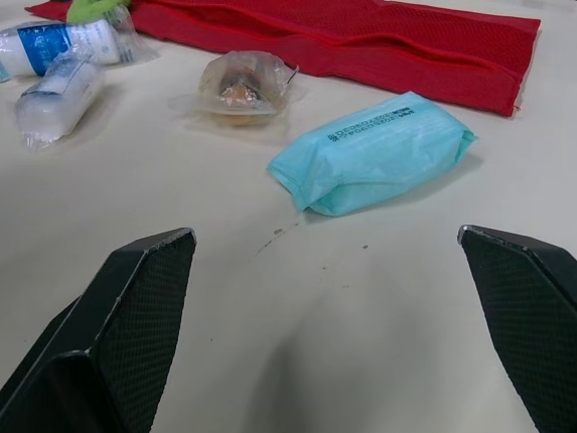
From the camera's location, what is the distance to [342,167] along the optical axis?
0.18 metres

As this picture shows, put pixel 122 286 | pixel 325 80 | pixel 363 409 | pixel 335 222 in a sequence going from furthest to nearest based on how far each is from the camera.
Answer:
pixel 325 80 > pixel 335 222 > pixel 363 409 > pixel 122 286

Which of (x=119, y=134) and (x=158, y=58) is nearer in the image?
(x=119, y=134)

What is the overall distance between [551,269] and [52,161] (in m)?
0.25

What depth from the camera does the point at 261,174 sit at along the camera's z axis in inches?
8.49

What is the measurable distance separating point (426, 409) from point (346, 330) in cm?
3.6

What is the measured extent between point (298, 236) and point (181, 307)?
0.10 m

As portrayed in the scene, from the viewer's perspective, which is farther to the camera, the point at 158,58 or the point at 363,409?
the point at 158,58

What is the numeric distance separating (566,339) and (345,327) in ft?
0.29

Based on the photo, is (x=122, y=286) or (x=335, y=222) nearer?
(x=122, y=286)

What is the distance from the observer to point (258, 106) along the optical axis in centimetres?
23.9

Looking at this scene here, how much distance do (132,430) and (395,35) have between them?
12.81 inches

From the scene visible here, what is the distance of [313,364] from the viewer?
0.14 m

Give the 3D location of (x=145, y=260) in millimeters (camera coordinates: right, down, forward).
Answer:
(-26, 8, 72)

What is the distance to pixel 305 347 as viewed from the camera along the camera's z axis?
0.14 m

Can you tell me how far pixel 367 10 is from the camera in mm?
349

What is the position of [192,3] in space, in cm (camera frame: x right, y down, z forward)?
(-8.9, -19.7, 36.3)

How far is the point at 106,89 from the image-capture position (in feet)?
0.98

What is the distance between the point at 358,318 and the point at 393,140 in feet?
0.29

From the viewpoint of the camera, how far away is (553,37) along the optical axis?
0.34 meters

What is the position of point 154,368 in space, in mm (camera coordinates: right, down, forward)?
(-26, 29, 75)

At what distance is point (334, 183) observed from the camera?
0.18m

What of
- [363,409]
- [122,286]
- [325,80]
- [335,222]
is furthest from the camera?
[325,80]
